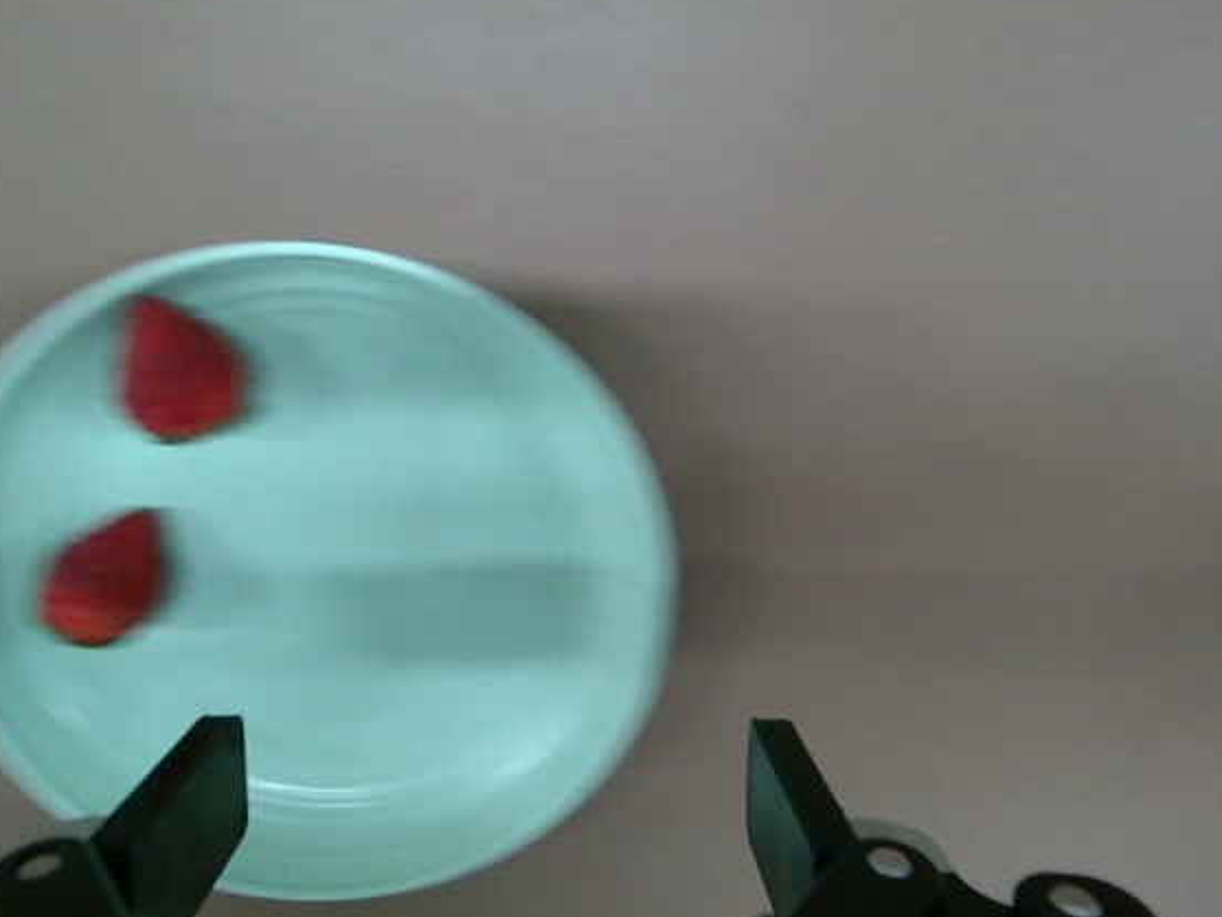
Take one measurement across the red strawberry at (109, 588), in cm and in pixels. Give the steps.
Physical size ≈ 2.9 cm
Edges: (83, 535), (129, 627)
Size in the image = √((129 - 83)² + (627 - 535)²) = 103 px
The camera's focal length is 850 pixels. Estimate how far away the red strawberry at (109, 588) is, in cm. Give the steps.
Distance = focal length · physical size / size in the image = 850 · 2.9 / 103 = 23.9 cm
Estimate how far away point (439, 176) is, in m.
0.230
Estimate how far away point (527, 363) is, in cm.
22.9
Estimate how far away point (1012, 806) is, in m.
0.296
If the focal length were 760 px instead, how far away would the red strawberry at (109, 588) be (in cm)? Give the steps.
Distance = focal length · physical size / size in the image = 760 · 2.9 / 103 = 21.4 cm
